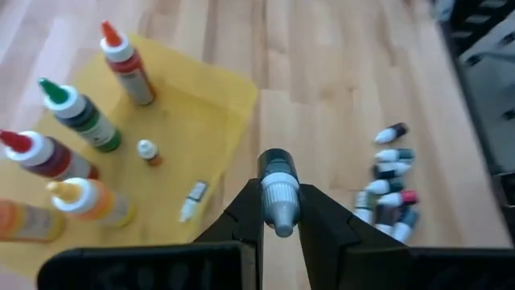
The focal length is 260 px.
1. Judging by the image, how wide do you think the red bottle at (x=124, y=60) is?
3.2cm.
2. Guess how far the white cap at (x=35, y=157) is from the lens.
21.4cm.
